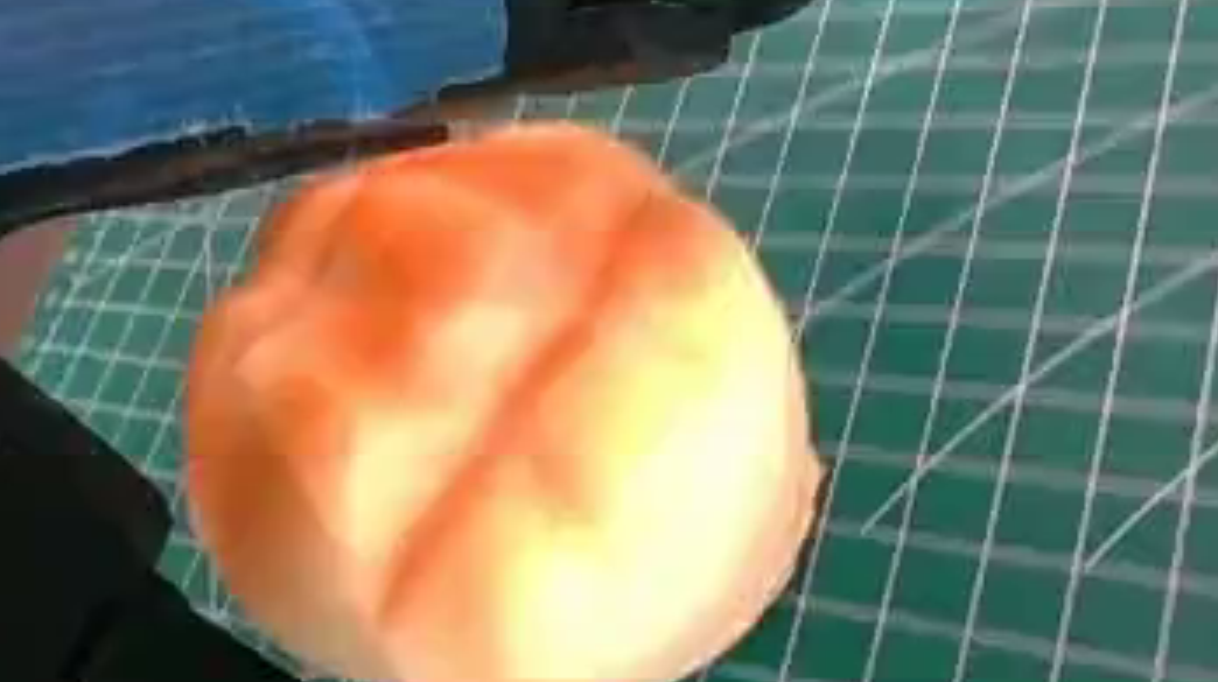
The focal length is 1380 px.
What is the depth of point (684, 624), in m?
0.14
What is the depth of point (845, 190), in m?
0.19
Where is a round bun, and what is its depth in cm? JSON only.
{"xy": [502, 466], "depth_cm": 14.4}
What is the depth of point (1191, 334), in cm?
15.4
